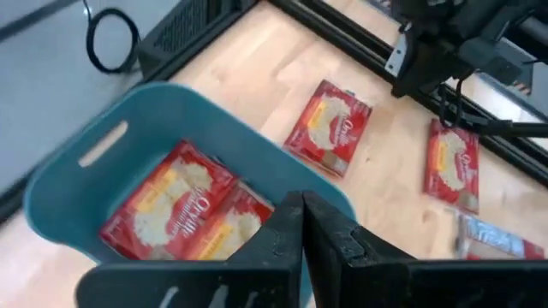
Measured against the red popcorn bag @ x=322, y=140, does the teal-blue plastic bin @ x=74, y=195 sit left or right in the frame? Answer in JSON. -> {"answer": "left"}
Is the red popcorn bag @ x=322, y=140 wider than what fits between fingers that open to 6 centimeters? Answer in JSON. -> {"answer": true}
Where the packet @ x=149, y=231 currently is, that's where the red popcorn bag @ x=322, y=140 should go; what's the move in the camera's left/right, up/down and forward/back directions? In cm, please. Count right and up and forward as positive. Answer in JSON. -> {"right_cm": -21.9, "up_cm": -11.1, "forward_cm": -12.2}
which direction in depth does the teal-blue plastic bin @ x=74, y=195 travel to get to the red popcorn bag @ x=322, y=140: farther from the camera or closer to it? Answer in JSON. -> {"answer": "farther"}
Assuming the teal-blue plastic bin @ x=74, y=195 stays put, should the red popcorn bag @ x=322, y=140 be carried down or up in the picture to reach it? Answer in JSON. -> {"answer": "down"}
